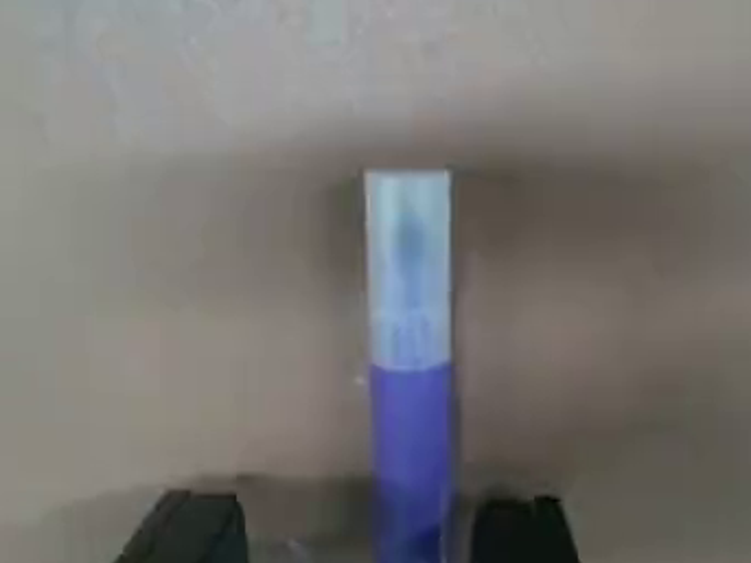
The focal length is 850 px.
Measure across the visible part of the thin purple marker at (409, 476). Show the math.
Real size: about 1.5 cm
Edge pixels: (377, 477), (453, 475)
Apparent size = sqrt((453 - 377)^2 + (477 - 475)^2) = 76 px
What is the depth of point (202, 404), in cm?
16.9
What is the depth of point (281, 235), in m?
0.16
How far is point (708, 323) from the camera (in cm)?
16.1
